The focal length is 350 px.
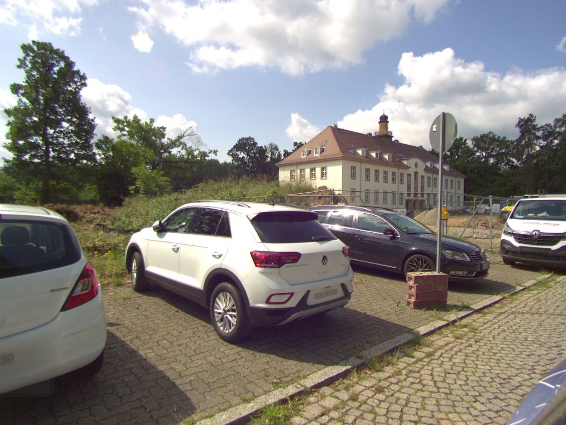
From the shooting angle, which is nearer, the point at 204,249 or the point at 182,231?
the point at 204,249

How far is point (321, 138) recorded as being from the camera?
2654 inches

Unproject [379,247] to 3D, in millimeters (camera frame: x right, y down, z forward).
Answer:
(2099, 724, 7753)

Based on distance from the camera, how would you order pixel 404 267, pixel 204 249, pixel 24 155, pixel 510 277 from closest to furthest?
pixel 204 249 < pixel 404 267 < pixel 510 277 < pixel 24 155

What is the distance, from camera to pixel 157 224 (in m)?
5.15

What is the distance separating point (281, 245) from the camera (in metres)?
3.79

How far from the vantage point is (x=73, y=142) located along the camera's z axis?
49918 mm

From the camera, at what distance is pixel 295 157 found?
224ft

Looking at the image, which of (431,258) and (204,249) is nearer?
(204,249)

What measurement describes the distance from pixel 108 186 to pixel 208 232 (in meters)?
49.8

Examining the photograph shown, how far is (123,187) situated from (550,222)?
50540 millimetres

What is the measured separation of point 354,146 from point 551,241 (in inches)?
2300

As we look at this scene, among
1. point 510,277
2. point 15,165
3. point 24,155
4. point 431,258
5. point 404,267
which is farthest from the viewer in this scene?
point 24,155

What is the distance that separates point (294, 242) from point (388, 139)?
81677 mm

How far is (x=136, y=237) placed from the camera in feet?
19.1

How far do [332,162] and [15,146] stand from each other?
46.2 m

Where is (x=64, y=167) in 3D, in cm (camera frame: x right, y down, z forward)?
(-2997, -595, 4690)

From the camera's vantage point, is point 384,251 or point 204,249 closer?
point 204,249

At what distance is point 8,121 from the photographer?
46.8 meters

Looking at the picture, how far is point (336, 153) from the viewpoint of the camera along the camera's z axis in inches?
2369

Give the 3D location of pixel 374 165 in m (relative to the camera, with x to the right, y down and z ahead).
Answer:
(16.89, -8.35, 65.38)

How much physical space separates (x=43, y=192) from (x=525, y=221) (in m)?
51.5

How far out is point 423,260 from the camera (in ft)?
23.8
